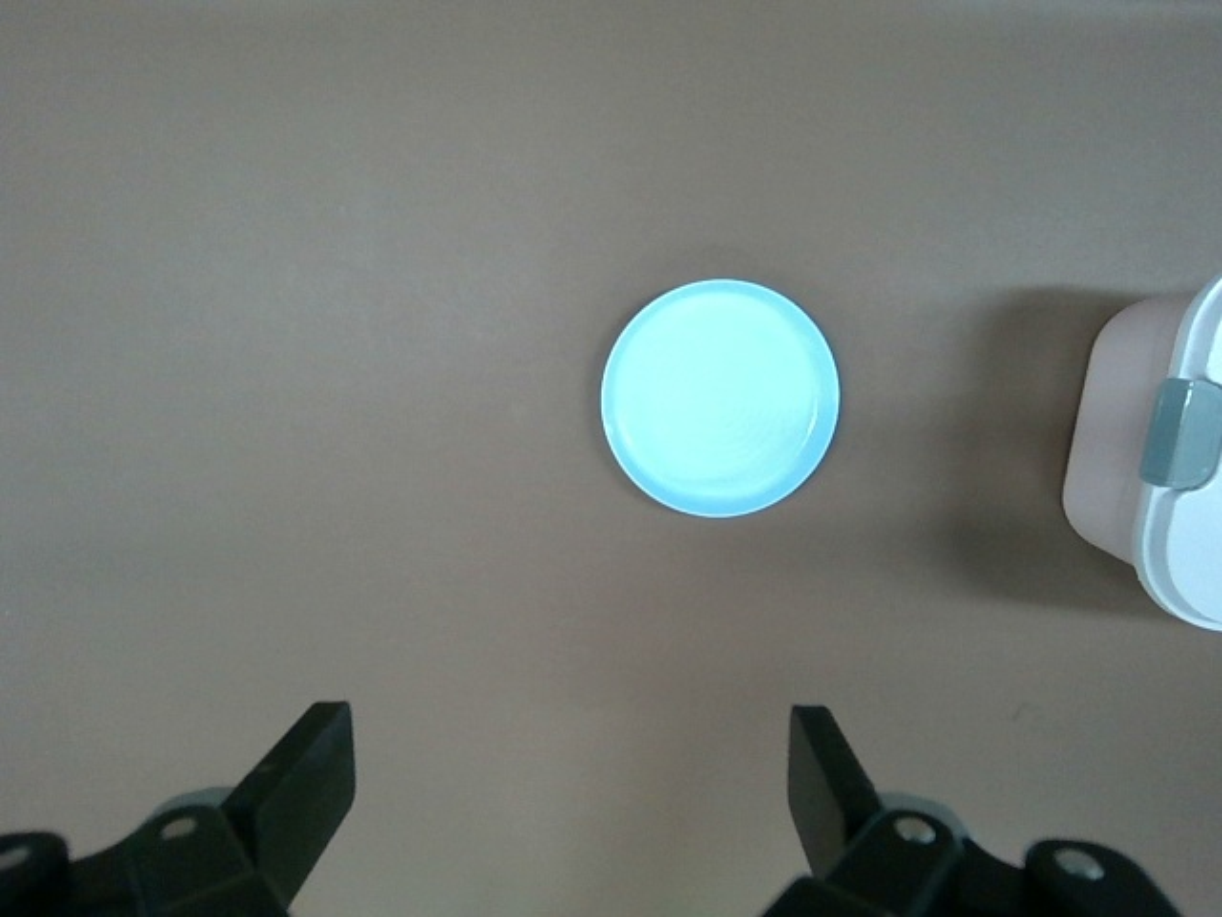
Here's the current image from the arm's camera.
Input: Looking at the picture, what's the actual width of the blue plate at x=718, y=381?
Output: Roughly 18.6 cm
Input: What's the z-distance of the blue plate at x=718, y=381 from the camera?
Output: Roughly 59.1 cm
